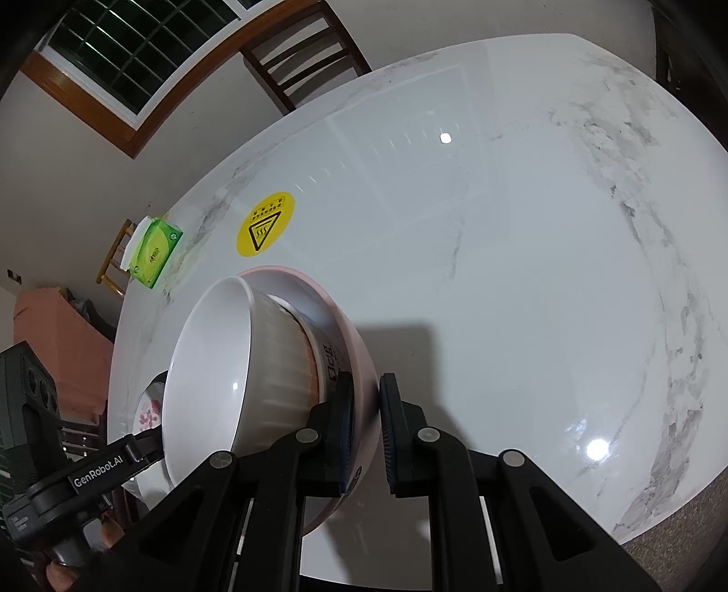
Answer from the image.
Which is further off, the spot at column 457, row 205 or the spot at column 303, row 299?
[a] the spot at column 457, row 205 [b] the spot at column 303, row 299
a
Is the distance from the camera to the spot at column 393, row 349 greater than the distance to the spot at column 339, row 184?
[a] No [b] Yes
a
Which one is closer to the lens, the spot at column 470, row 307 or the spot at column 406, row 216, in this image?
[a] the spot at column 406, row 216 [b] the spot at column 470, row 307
b
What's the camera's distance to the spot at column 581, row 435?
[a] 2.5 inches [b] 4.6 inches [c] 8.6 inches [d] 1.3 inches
b
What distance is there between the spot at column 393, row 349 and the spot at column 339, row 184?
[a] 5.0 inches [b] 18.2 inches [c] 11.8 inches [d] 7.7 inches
d
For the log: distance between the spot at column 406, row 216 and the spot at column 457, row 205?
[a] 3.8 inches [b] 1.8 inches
b
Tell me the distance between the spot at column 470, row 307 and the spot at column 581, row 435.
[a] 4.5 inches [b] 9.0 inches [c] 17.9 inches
a
